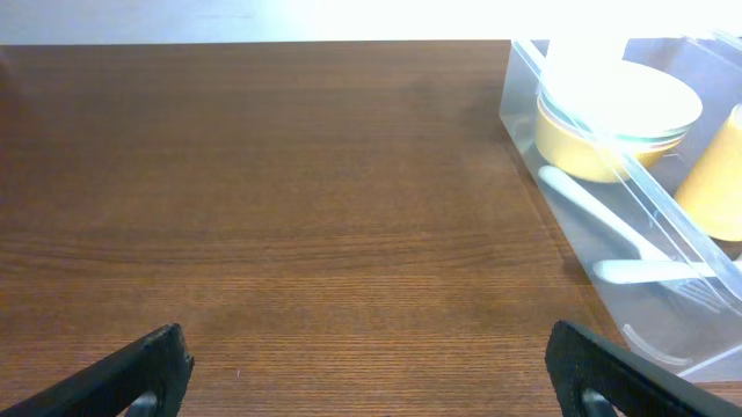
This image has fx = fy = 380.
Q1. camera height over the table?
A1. 0.23 m

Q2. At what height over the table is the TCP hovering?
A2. 0.14 m

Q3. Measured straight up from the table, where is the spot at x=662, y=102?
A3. 0.07 m

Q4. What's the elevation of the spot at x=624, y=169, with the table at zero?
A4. 0.10 m

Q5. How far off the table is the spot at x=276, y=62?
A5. 0.00 m

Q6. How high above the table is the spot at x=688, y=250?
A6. 0.09 m

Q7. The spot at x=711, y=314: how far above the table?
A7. 0.07 m

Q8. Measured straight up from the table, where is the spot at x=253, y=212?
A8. 0.00 m

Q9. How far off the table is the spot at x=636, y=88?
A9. 0.07 m

